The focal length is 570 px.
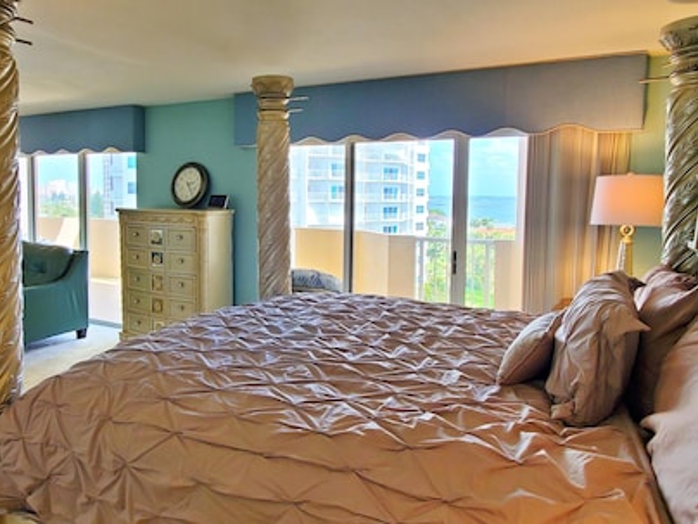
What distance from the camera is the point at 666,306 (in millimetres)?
1810

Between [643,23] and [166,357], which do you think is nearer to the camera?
[166,357]

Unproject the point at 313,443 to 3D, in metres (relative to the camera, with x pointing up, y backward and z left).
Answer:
(-0.46, -1.44, 0.09)

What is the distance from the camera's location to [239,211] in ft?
17.3

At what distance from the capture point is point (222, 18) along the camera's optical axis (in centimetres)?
287

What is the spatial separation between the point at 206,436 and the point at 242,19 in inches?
86.5

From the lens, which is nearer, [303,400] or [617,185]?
[303,400]

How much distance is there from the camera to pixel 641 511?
3.96 ft

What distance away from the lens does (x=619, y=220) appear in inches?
130

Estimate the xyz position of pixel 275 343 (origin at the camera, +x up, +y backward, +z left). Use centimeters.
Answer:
(-32, -225, 29)

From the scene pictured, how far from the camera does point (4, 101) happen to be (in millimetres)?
1824

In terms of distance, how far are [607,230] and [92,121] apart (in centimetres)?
496

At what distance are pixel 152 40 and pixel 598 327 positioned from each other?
2862 mm

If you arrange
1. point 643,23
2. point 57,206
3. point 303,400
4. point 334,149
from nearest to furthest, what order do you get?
point 303,400 → point 643,23 → point 334,149 → point 57,206

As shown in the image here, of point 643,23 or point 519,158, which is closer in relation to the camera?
point 643,23

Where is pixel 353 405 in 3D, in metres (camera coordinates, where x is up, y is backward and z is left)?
(-0.41, -1.63, -0.01)

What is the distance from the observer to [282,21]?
115 inches

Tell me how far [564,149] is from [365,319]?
6.95ft

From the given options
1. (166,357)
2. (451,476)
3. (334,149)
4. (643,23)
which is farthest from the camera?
(334,149)

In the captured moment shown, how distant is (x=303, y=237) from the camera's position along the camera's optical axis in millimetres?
5167

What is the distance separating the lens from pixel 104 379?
1806 millimetres

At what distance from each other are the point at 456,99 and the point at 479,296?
1464mm

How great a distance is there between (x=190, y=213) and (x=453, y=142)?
2.28 metres
